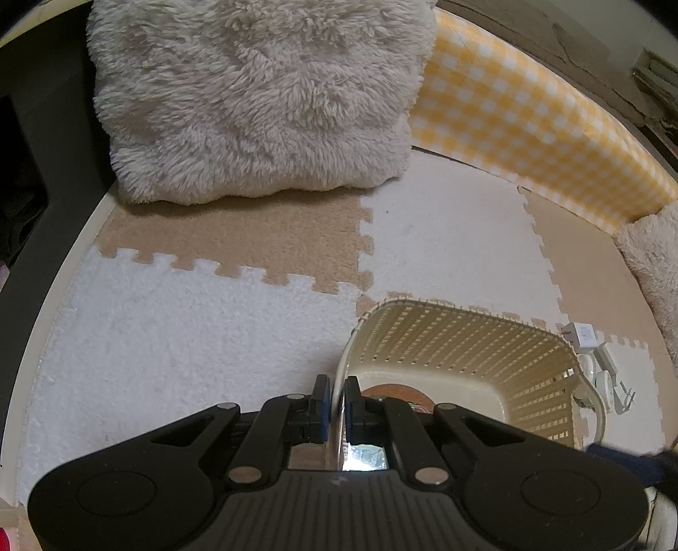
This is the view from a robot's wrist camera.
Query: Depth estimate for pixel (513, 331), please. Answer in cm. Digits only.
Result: 20.9
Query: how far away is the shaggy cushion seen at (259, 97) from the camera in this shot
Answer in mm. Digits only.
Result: 214
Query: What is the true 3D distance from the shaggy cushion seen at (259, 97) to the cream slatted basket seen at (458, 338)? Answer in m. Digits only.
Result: 0.252
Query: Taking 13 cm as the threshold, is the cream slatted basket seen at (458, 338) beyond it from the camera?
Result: yes
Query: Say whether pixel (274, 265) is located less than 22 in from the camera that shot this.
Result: yes
